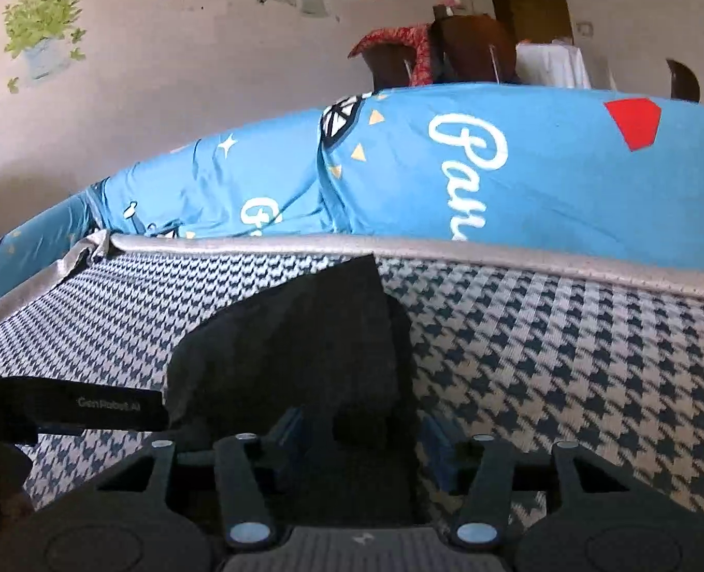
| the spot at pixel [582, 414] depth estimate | 7.1 inches |
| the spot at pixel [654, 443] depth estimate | 5.7 inches |
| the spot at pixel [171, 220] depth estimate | 24.9 inches |
